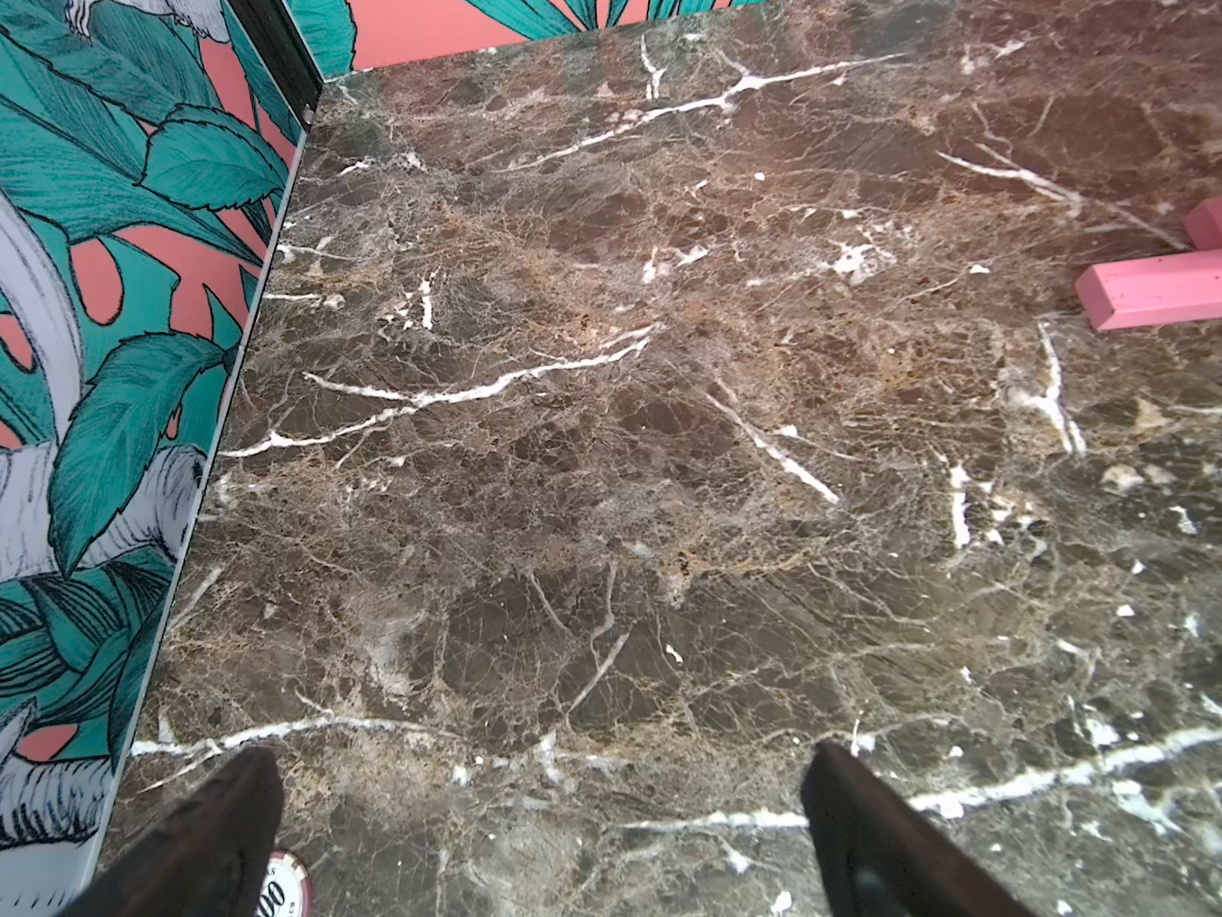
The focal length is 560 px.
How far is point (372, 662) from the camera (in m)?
0.289
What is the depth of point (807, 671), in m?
0.251
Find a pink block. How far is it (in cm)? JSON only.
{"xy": [1177, 287], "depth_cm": 27.1}
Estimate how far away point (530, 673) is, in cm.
27.3
